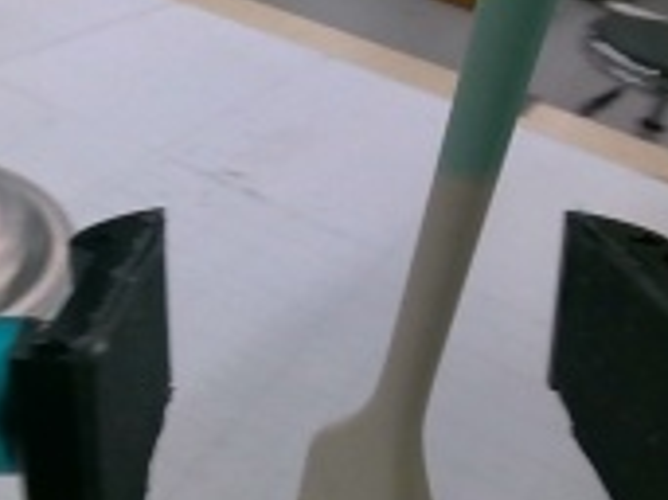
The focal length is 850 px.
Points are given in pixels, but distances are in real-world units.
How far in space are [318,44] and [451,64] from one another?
1.869 meters

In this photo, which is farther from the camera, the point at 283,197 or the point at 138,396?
the point at 283,197

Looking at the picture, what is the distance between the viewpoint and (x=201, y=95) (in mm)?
480

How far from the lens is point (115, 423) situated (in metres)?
0.079

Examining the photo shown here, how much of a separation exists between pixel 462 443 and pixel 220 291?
11.1cm

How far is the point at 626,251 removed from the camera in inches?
3.84

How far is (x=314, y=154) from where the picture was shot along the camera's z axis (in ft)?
1.476

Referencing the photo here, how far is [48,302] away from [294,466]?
4.35 inches

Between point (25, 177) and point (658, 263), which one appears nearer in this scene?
point (658, 263)

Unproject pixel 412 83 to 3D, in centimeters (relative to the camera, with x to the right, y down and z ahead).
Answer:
(5.1, -11.1, 56.8)

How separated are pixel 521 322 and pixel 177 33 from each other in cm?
31.4

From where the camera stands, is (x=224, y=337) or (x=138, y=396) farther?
(x=224, y=337)

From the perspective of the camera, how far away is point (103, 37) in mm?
523

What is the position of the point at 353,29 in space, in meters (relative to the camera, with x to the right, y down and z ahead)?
(0.054, -0.651, 2.501)

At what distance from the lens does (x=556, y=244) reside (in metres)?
0.423

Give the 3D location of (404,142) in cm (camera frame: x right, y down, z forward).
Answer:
(3.9, -6.1, 48.5)

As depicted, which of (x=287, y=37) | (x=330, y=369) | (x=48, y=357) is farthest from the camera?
(x=287, y=37)

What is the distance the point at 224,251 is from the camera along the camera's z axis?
1.180ft

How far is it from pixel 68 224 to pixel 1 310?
0.062m

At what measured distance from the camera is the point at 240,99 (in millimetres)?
487

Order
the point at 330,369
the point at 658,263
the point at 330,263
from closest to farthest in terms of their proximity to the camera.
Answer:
1. the point at 658,263
2. the point at 330,369
3. the point at 330,263

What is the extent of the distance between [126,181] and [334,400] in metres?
0.156

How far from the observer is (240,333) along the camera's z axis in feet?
1.042
